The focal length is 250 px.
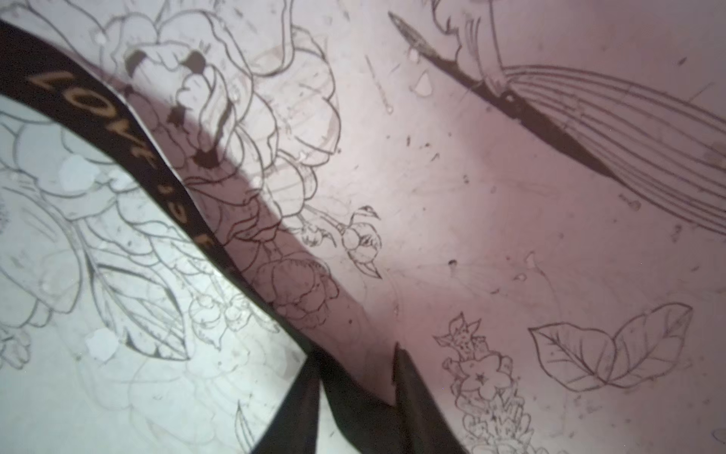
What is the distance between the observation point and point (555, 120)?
3.53 inches

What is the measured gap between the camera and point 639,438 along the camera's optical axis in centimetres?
10.6

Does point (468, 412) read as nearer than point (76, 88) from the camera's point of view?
No

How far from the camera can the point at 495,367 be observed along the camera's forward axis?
0.327 feet

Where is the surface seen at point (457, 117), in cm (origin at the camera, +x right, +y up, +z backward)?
(3.5, 3.3, -8.8)

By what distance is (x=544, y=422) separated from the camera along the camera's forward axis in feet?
0.340

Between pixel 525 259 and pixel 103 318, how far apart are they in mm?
155

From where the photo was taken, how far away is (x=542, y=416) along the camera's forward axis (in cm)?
10.3

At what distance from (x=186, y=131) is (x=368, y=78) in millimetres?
63

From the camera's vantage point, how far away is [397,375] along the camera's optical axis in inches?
3.48

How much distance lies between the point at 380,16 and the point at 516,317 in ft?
0.368

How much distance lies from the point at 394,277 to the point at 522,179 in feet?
0.187

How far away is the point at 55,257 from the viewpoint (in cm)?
8.9

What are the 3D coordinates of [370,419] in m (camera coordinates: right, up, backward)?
(0.006, -0.072, -0.099)

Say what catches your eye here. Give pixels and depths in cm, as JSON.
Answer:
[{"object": "black ribbon", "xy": [98, 106], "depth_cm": 8.1}]

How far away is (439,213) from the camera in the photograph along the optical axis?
0.092 meters
